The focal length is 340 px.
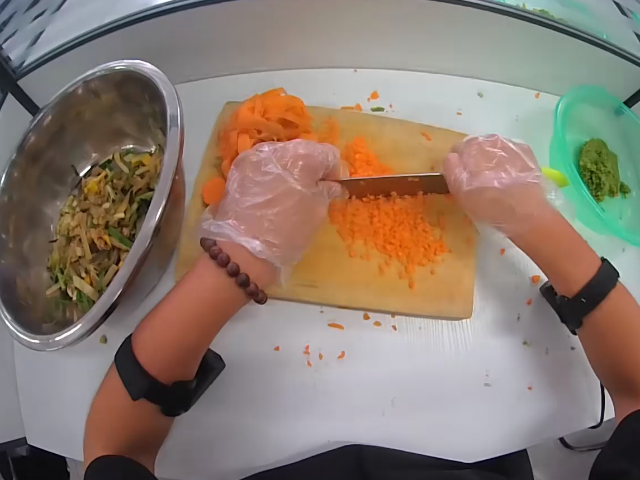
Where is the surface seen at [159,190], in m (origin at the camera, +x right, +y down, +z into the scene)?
(-0.129, -0.040, 0.250)

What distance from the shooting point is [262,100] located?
0.343 meters

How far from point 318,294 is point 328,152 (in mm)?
137

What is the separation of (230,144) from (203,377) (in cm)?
22.4

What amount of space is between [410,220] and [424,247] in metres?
0.031

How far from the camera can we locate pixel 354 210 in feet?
1.140

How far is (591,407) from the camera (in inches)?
11.31

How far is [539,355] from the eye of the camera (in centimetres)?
31.6

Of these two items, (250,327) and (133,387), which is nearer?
(133,387)

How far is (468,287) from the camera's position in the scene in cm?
32.7

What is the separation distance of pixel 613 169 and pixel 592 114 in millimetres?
89

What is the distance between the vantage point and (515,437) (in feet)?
0.952

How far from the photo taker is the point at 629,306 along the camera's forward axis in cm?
21.0

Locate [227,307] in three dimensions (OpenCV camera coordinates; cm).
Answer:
(-6.9, 4.7, 24.2)

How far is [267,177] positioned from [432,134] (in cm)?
22.0

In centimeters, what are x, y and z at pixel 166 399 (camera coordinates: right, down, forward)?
(-13.2, 12.1, 23.8)

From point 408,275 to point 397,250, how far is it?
0.027 metres

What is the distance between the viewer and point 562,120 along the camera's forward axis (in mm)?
325

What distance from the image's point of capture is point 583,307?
0.236 metres

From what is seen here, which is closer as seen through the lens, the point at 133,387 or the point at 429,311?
the point at 133,387
